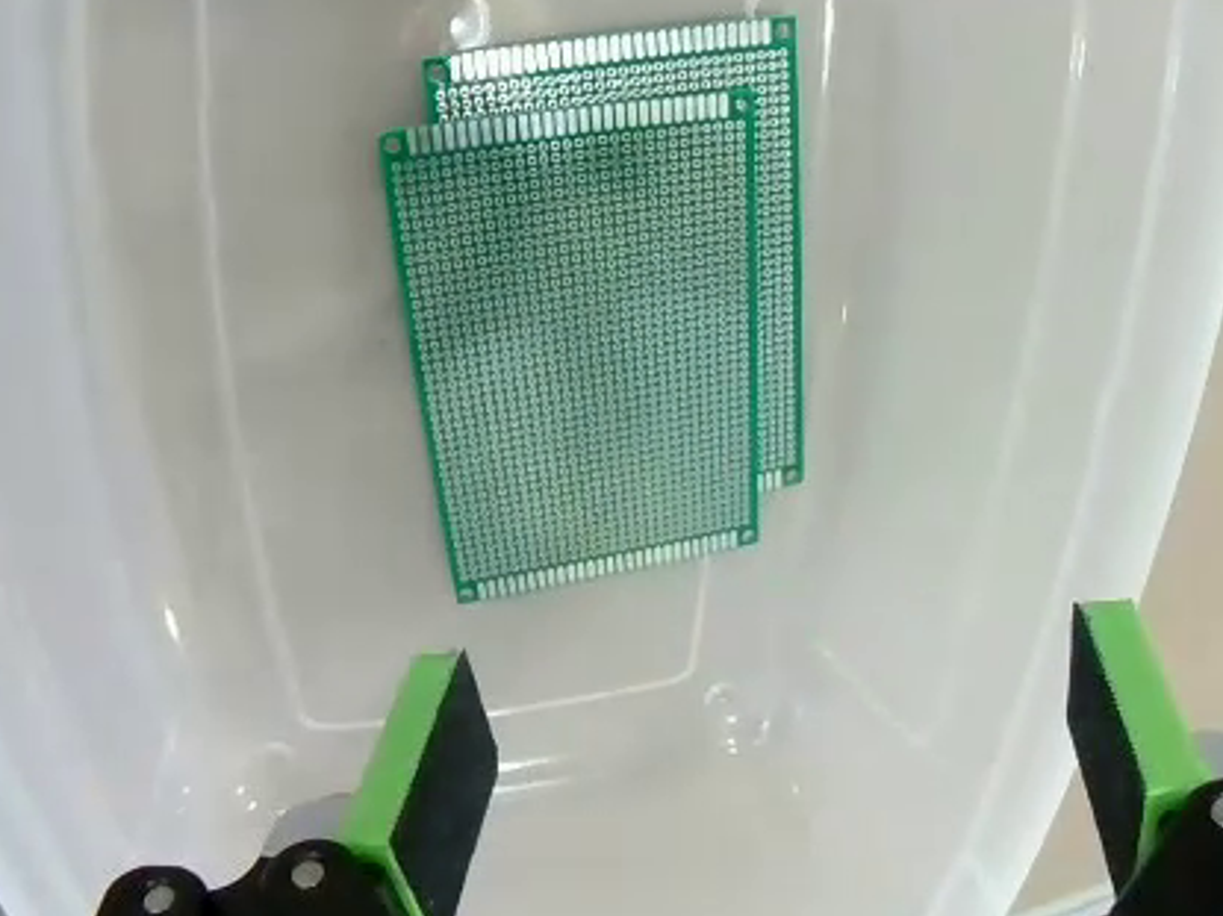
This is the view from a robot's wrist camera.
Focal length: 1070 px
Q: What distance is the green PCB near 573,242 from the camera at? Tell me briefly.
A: Estimated at 23.6 cm.
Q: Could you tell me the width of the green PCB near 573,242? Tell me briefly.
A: Maybe 8.2 cm.
